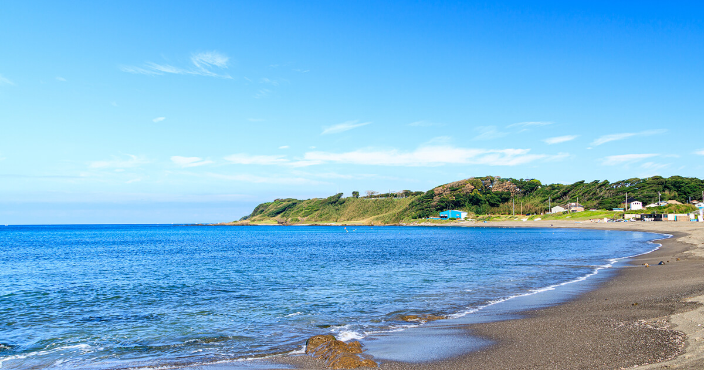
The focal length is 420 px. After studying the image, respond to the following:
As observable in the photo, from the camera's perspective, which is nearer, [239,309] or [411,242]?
[239,309]

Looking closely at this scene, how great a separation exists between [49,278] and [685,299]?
31700 mm

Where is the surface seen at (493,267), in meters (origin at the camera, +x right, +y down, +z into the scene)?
(9.54, 5.58, 28.64)

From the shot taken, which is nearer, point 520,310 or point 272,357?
point 272,357

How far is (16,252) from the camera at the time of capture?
50875 mm

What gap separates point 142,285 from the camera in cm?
2284

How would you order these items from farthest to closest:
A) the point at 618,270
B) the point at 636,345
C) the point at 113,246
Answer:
the point at 113,246 > the point at 618,270 > the point at 636,345

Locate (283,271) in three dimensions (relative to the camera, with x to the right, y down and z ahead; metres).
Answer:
(-4.71, 5.87, 28.92)

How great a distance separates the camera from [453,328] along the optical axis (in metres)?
11.9

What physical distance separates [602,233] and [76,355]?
86.8 metres

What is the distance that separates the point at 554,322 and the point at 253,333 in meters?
8.44

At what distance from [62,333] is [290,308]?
23.1 ft

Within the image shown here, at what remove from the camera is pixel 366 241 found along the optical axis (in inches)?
2958

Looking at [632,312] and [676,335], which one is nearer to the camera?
[676,335]

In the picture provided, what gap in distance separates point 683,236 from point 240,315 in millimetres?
57918

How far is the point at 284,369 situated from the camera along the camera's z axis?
8.65 meters

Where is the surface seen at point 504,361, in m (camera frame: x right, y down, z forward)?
(3.05, 3.52, 8.45)

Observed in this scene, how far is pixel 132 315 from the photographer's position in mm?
15062

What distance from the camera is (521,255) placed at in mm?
37781

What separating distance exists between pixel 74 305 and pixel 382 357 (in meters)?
14.3

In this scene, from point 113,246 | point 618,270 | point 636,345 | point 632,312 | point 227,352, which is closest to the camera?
point 636,345

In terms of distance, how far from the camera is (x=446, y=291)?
19109 millimetres

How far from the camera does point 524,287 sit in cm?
1964
